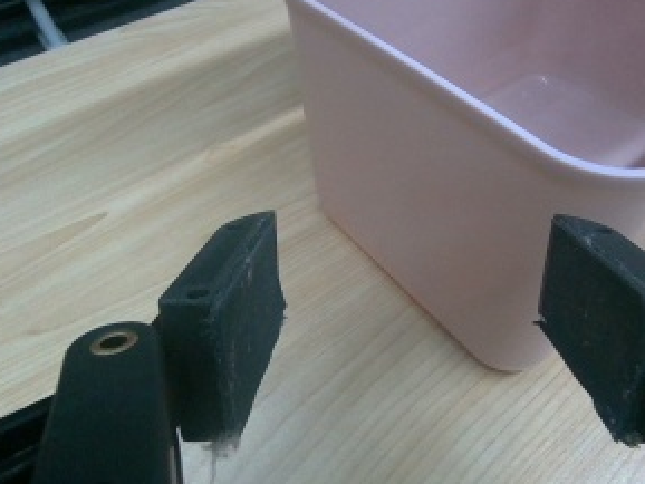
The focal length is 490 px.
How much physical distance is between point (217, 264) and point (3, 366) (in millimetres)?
202

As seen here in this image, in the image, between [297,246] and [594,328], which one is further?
[297,246]

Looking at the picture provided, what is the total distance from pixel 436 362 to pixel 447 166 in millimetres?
100

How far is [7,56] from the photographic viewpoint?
1.56 metres

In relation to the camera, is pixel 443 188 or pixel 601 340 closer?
pixel 601 340

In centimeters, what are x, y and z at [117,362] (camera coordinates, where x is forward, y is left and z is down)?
(6.7, 2.7, 1.6)

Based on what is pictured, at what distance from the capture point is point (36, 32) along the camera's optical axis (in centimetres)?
157.6

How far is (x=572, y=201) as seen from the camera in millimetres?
113

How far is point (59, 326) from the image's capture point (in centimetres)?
24.3

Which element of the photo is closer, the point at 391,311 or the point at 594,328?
the point at 594,328

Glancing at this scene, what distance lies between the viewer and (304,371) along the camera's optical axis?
0.710ft

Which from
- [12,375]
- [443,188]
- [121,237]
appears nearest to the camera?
[443,188]

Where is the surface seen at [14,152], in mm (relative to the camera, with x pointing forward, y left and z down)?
(326, 195, -57)

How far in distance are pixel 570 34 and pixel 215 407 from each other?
13.27 inches

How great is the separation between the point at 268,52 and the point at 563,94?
221 mm

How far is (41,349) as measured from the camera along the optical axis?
0.24 m

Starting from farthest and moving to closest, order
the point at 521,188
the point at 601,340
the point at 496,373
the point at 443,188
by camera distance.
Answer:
the point at 496,373 → the point at 443,188 → the point at 521,188 → the point at 601,340

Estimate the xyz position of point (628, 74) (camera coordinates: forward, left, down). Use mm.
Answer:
(291, -196, -108)

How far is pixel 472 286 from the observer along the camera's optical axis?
0.18 meters

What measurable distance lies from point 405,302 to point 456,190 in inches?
3.63

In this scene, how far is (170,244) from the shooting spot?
269 mm

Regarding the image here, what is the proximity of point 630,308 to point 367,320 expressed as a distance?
0.16m

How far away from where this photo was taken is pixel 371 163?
192mm
